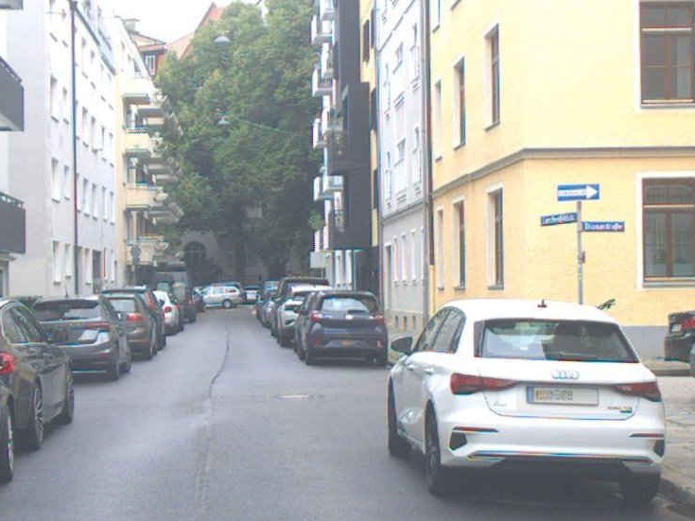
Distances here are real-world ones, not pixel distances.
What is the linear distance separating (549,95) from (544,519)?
2006 cm

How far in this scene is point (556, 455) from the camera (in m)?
11.1

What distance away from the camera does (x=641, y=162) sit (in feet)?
98.7

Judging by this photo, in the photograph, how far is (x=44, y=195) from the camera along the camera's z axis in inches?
2045

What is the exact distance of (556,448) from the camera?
11.0 meters

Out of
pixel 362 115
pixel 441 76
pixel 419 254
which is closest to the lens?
pixel 441 76

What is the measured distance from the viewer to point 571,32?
98.4ft

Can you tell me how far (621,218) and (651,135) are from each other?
1.66 m

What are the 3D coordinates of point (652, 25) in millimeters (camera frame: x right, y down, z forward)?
(5949, -4374, 30265)

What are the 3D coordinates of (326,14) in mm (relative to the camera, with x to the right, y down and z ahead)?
(-983, -11045, 72189)

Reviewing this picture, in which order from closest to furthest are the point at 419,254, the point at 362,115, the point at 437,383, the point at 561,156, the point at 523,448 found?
the point at 523,448 < the point at 437,383 < the point at 561,156 < the point at 419,254 < the point at 362,115

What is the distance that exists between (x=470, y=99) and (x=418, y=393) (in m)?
23.9

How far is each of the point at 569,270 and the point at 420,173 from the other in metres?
15.4

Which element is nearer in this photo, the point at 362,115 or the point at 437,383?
the point at 437,383

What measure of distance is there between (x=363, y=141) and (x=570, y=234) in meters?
30.0

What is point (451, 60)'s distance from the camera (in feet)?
128

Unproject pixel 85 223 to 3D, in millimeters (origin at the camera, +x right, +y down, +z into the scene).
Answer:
(-10952, -1485, 63368)

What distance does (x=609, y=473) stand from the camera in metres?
11.6

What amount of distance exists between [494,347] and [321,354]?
66.8 ft

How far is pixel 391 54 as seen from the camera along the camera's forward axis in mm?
51593

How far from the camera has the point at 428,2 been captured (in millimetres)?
42729

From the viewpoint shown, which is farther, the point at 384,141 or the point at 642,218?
the point at 384,141

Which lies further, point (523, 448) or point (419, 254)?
point (419, 254)
